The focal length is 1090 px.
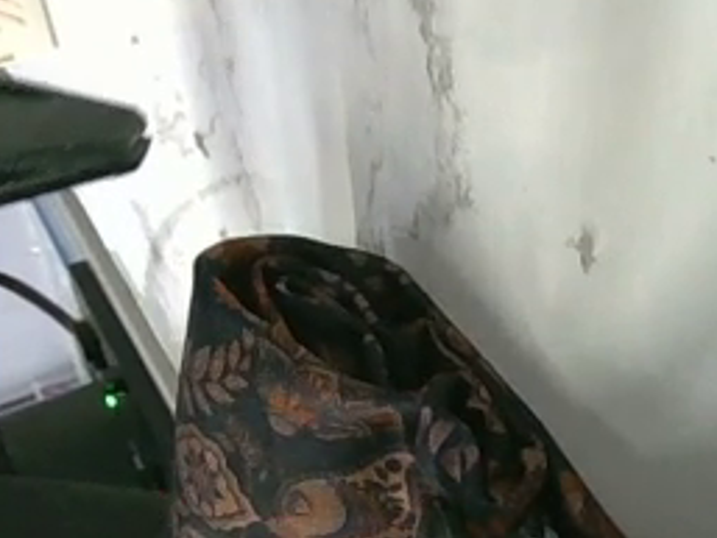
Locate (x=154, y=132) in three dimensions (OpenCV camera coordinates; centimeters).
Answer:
(-5.4, -3.6, 31.4)

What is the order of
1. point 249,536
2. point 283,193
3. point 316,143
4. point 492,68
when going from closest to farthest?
1. point 492,68
2. point 249,536
3. point 316,143
4. point 283,193

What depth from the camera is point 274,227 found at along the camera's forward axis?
23.3cm

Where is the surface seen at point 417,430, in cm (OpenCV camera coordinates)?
(0.8, 2.1, 13.9)

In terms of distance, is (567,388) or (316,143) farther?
(316,143)

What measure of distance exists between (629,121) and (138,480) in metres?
0.430

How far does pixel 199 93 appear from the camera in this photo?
0.832 ft

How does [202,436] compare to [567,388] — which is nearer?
[567,388]

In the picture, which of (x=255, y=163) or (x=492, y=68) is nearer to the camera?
(x=492, y=68)

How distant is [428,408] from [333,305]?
2.4 centimetres

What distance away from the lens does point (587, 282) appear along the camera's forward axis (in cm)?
12.1

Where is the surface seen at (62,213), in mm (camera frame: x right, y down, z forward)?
(-149, -27, 592)

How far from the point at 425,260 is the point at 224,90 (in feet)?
0.283

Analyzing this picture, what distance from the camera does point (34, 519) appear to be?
211mm

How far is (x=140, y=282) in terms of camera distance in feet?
1.448

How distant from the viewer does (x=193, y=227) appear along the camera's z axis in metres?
0.309

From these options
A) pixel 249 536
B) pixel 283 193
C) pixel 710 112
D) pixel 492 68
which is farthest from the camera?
pixel 283 193

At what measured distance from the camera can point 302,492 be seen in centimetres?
14.9

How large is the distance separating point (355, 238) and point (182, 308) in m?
0.196

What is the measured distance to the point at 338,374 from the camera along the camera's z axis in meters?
0.147

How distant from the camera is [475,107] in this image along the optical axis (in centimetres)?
13.2

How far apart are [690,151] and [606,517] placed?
55mm

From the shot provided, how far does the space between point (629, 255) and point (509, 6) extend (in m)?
0.030
